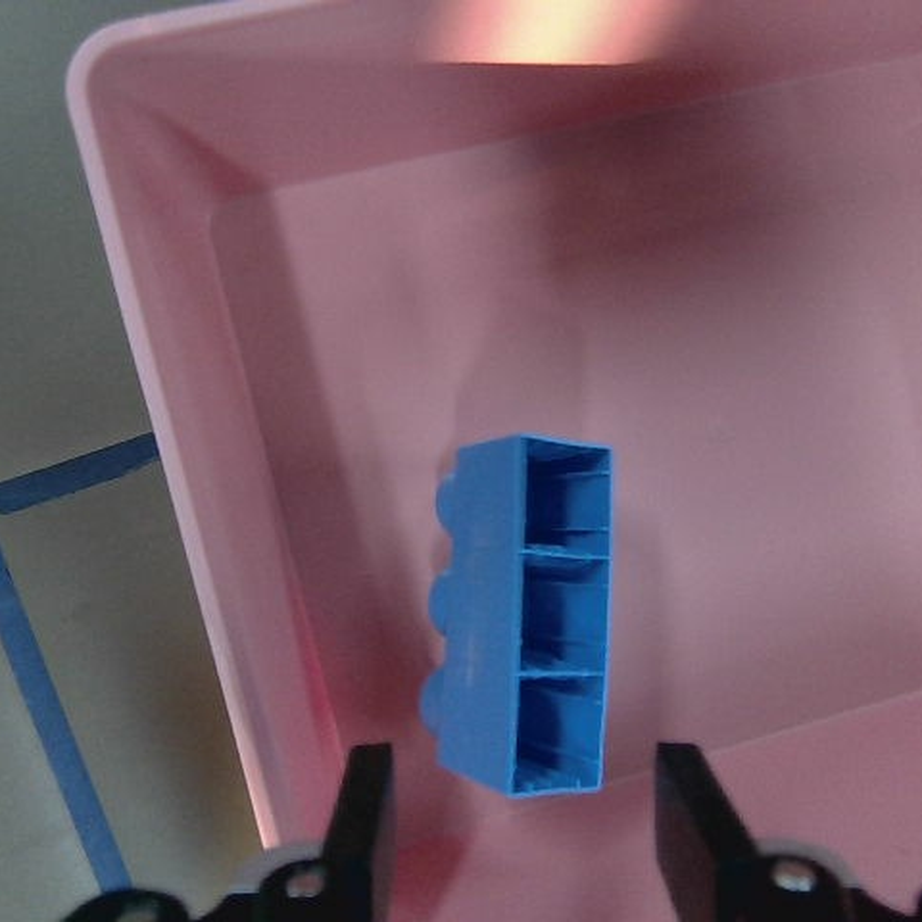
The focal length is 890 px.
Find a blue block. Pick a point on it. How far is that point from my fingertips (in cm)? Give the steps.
Where the fingertips would meet: pixel (533, 783), depth ≈ 16.0 cm
Blue block: pixel (517, 700), depth ≈ 24.2 cm
Ahead = object depth - fingertip depth = 24.2 - 16.0 = 8.2 cm
Right of the fingertips ≈ 0.2 cm
Down from the fingertips ≈ 0.7 cm
Distance = √(ahead² + right² + down²) = √(8.2² + 0.2² + 0.7²) = 8.2 cm
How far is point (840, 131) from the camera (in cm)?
31.0
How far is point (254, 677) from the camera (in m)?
0.183
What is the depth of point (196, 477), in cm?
18.1
